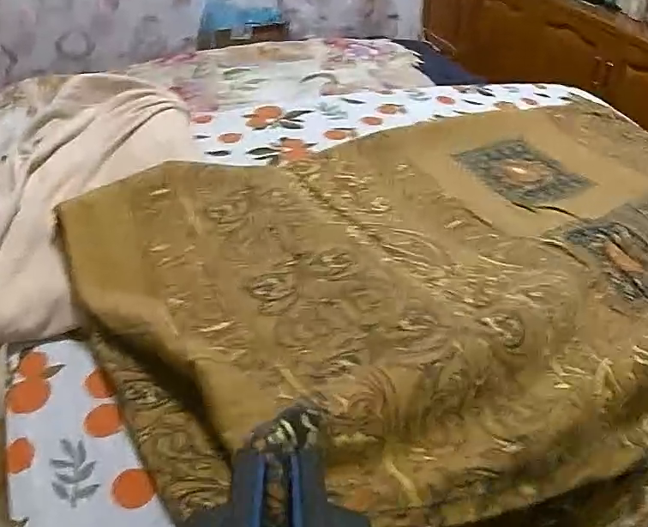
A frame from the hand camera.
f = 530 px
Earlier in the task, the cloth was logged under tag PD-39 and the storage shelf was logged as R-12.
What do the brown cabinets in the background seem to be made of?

Wood, by the look of it.

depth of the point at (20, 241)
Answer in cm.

Around 29.8 cm

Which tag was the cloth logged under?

The cloth was logged under tag PD-39.

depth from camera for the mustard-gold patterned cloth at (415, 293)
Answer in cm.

Around 27.7 cm

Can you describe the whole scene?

A large mustard-gold cloth with swirling patterns lies across a white sheet printed with orange fruit and leaves, with a gripper at the bottom edge. A plain pale beige cloth is bunched up on the left, and a floral cloth lies farther back. Behind them are a patterned wall and brown cabinets.

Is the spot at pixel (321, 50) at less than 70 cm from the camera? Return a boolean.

False

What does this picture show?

A gripper is holding part of a mustard-gold patterned cloth that is spread over a white surface printed with orange fruit and leaves.

